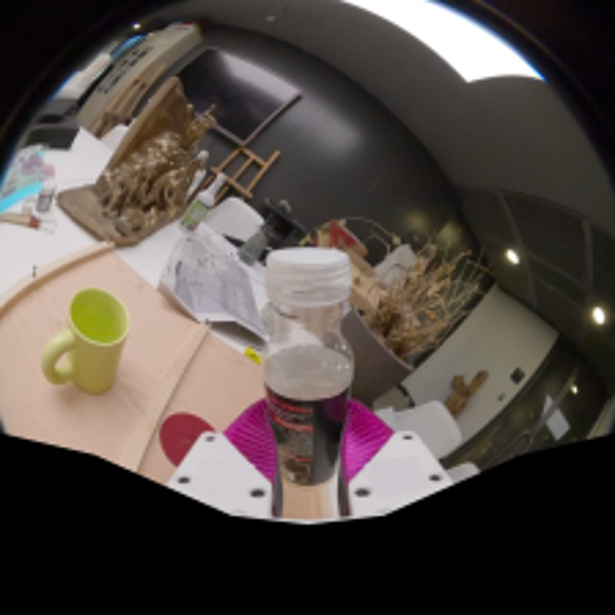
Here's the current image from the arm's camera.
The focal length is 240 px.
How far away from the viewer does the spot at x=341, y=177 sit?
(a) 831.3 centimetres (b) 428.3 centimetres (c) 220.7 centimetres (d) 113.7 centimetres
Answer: (c) 220.7 centimetres
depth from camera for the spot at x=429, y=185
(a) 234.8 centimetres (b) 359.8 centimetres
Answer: (a) 234.8 centimetres
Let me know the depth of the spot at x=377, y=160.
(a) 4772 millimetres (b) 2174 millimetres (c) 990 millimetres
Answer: (b) 2174 millimetres
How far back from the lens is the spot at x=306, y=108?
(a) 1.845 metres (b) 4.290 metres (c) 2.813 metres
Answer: (a) 1.845 metres
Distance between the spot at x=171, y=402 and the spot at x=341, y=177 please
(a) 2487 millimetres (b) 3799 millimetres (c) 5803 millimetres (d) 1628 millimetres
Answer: (a) 2487 millimetres
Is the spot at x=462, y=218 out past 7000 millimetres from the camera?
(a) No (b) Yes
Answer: (a) No
